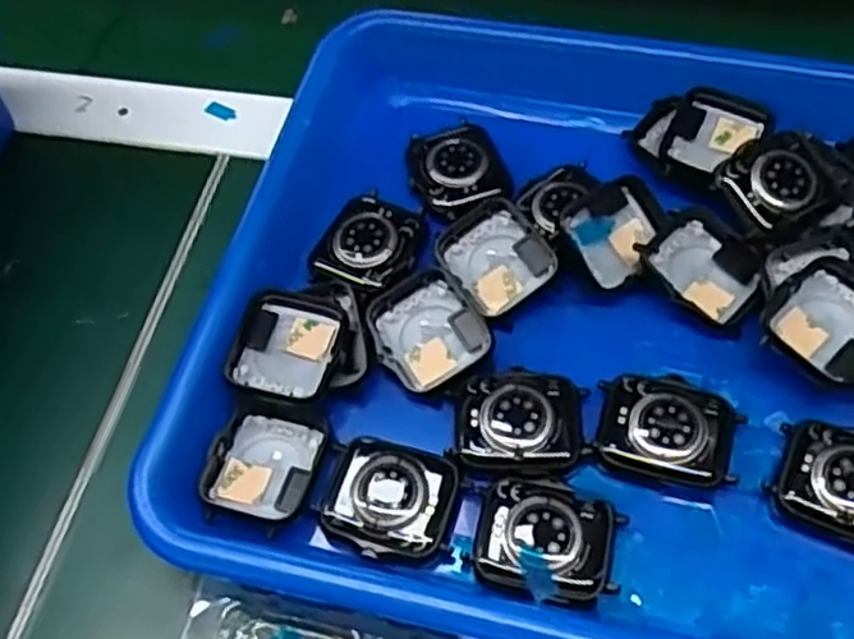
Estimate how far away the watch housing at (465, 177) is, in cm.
35.4
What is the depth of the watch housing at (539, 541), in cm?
27.4
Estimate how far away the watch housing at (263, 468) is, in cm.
29.6
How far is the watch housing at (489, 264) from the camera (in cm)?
33.0
